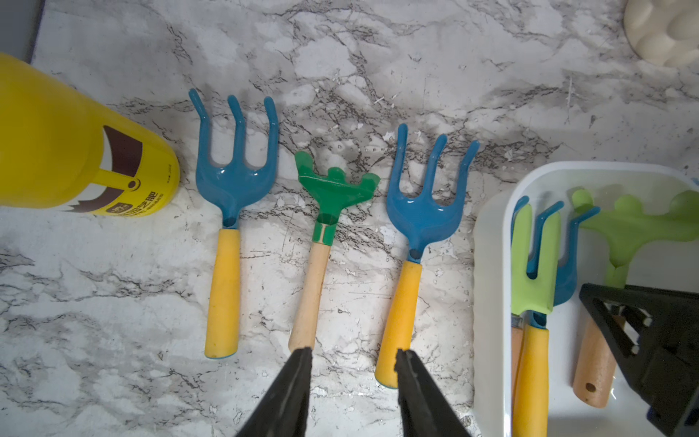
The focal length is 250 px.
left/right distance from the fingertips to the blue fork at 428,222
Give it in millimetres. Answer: Looks like 70 millimetres right.
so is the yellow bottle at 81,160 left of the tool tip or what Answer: yes
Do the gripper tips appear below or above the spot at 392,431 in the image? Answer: The gripper tips appear above the spot at 392,431 in the image.
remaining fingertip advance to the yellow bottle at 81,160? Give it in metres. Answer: About 0.077 metres.
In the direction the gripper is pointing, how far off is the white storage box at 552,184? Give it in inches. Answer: Around 4.8 inches to go.
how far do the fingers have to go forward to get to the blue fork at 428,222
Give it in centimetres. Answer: Estimated 13.9 centimetres.
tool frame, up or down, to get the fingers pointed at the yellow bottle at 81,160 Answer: You'd move up.
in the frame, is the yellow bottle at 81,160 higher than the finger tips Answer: Yes.
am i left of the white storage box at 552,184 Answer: yes
